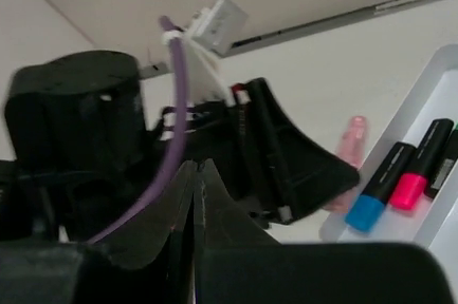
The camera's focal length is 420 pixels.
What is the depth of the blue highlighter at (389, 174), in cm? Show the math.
Real span: about 10.4 cm
Endpoints: (354, 227), (410, 145)
Span in the image = sqrt((410 - 354)^2 + (227 - 145)^2) = 99 px
Depth = focal length * real span / span in the image = 420 * 10.4 / 99 = 44.1 cm
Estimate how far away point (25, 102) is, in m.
0.202
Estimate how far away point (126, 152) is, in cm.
22.9
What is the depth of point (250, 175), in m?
0.267
